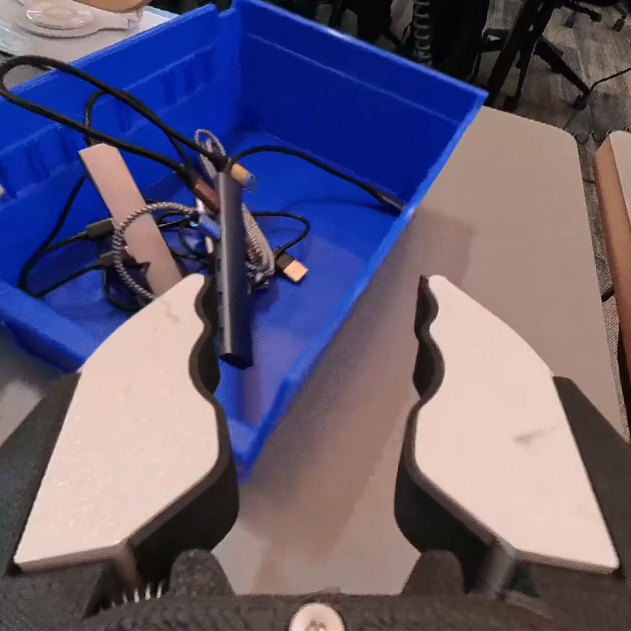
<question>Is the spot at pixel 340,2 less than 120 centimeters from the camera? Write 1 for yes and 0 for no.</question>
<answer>0</answer>
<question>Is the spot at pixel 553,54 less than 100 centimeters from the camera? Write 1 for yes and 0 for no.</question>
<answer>0</answer>
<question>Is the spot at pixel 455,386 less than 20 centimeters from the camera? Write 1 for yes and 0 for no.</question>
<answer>1</answer>
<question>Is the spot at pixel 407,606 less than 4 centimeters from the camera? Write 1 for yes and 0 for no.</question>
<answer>0</answer>
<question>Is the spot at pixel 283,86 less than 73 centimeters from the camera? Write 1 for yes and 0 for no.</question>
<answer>1</answer>
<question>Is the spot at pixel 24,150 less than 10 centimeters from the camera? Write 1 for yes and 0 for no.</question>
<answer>0</answer>
